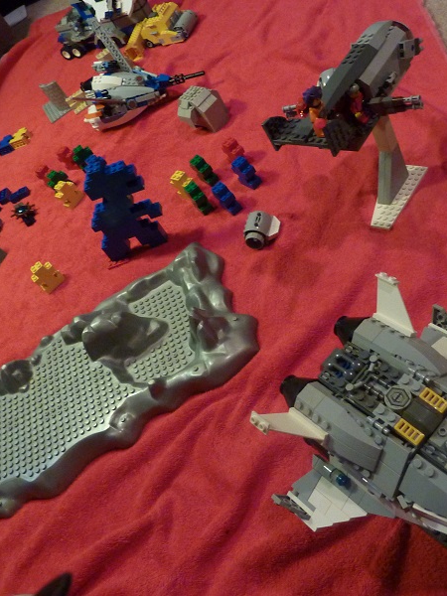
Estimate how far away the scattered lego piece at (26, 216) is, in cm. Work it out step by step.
Opposite edges: (27, 202), (27, 226)
Real span ≈ 3.8 cm
Span in the image = 226 - 202 = 24 px
Focal length ≈ 570 px
Depth = focal length * real span / span in the image = 570 * 3.8 / 24 = 90.2 cm
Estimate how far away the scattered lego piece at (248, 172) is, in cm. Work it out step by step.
Opposite edges: (236, 157), (256, 188)
Real span ≈ 4.9 cm
Span in the image = sqrt((256 - 236)^2 + (188 - 157)^2) = 37 px
Depth = focal length * real span / span in the image = 570 * 4.9 / 37 = 75.5 cm
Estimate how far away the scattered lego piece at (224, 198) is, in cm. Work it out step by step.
Opposite edges: (215, 184), (238, 213)
Real span ≈ 4.9 cm
Span in the image = sqrt((238 - 215)^2 + (213 - 184)^2) = 37 px
Depth = focal length * real span / span in the image = 570 * 4.9 / 37 = 75.5 cm
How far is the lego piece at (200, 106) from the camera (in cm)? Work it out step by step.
Opposite edges: (177, 112), (229, 112)
Real span ≈ 8.1 cm
Span in the image = 229 - 177 = 52 px
Depth = focal length * real span / span in the image = 570 * 8.1 / 52 = 88.8 cm
